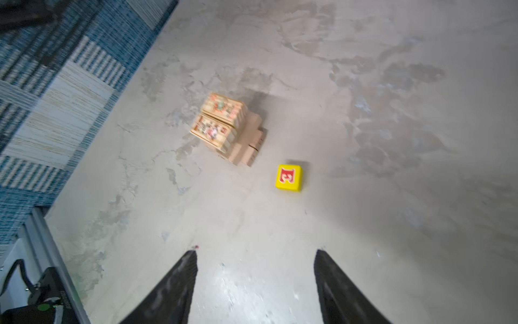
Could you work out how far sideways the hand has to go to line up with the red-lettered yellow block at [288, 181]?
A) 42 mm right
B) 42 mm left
A
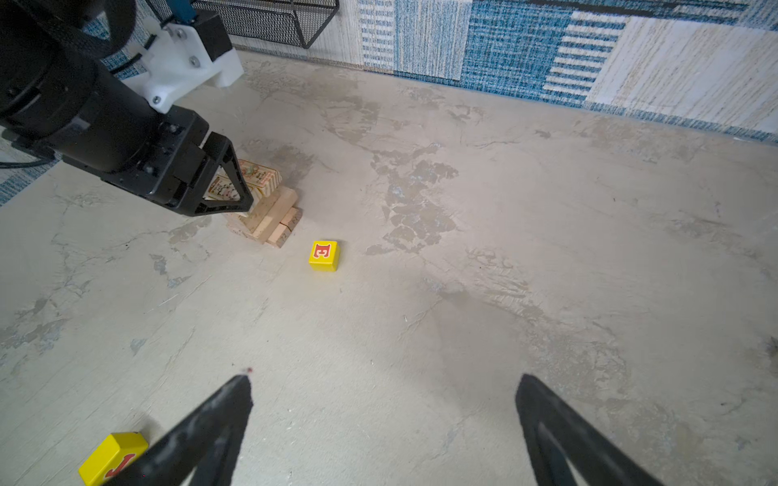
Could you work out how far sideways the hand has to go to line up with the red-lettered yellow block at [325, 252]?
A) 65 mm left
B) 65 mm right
A
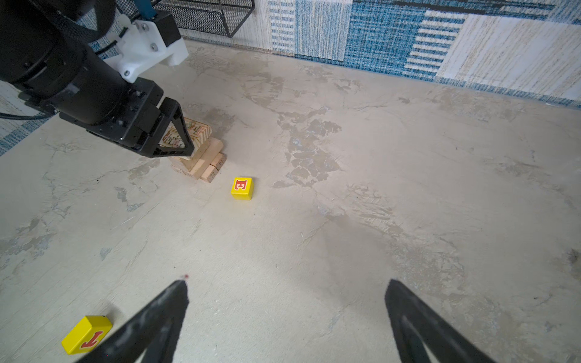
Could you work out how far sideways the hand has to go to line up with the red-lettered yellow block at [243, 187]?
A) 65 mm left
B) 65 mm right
A
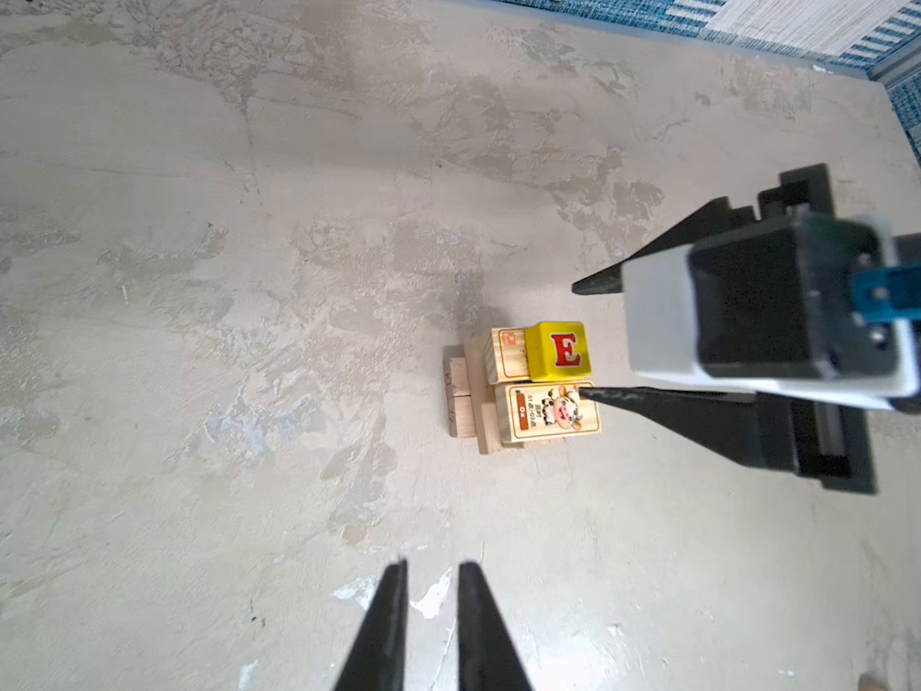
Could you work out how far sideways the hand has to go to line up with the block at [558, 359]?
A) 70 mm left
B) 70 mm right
B
